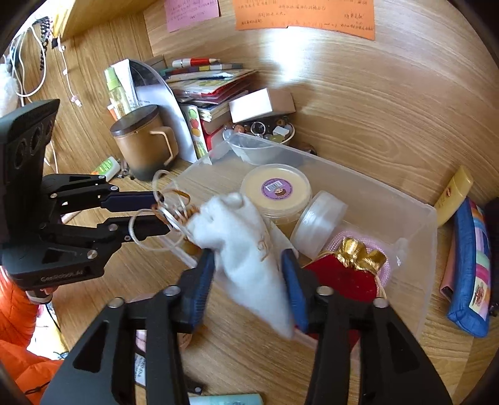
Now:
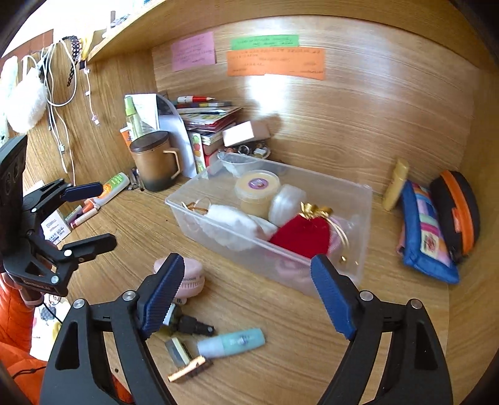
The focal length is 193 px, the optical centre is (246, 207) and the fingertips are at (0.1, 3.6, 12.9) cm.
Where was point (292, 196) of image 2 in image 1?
[330, 212]
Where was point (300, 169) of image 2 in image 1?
[338, 166]
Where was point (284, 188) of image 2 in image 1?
[318, 199]
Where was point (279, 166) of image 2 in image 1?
[308, 158]
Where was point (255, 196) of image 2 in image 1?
[273, 213]
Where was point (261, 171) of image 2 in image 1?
[281, 165]
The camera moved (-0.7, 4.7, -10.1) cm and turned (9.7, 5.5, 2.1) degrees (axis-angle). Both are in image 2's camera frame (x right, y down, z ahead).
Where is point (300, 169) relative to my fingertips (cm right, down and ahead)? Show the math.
Same point in image 1: (338, 166)
Lens distortion: significant, but it mostly cancels in the depth
Without the rotation = (338, 166) rotated by (-9.7, -5.5, -2.1) degrees = (314, 197)
Disparity in y = 197 - 169 = 28 px
Pixels from centre = 197 - 207 = -10 px
Depth = (focal length * move down - pixels from centre * move ahead) / disparity = (193 * 4.7 - (-10) * (-10.1)) / 28 = (907.1 - 101) / 28 = 806.1 / 28 = 28.8 cm
Right of the camera: about 8.4 cm
Down from the camera: about -6.0 cm
From the fingertips = (right, down, depth) - fingertips = (8.4, -6.0, 28.8) - (0.1, 3.6, 12.9) = (8.3, -9.6, 15.9) cm
Between the fingers? no
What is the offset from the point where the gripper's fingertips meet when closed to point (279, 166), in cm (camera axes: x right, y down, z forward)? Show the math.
Same point in image 1: (308, 158)
Lens distortion: small
Without the rotation = (308, 158) rotated by (-9.7, -5.5, -2.1) degrees = (286, 191)
Disparity in y = 191 - 166 = 25 px
Pixels from centre = 191 - 207 = -16 px
Depth = (focal length * move down - pixels from centre * move ahead) / disparity = (193 * 4.7 - (-16) * (-10.1)) / 25 = (907.1 - 161.6) / 25 = 745.5 / 25 = 29.8 cm
Right of the camera: about 5.2 cm
Down from the camera: about -6.5 cm
From the fingertips = (right, down, depth) - fingertips = (5.2, -6.5, 29.8) - (0.1, 3.6, 12.9) = (5.1, -10.1, 16.9) cm
Between the fingers? no
